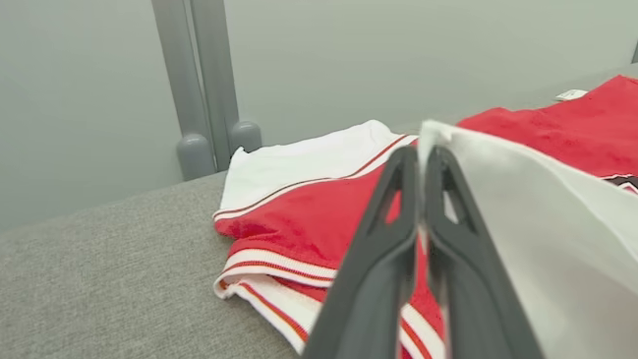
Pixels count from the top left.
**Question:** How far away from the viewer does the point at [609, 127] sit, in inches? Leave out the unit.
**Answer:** 13.8

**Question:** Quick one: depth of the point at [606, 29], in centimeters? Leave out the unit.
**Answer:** 91.3

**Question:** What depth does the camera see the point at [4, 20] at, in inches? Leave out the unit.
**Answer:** 20.1

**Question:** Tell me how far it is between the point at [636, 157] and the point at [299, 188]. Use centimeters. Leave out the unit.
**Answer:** 23.5

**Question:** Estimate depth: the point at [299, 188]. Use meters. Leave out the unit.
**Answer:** 0.298

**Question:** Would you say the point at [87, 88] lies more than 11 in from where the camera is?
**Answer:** Yes.

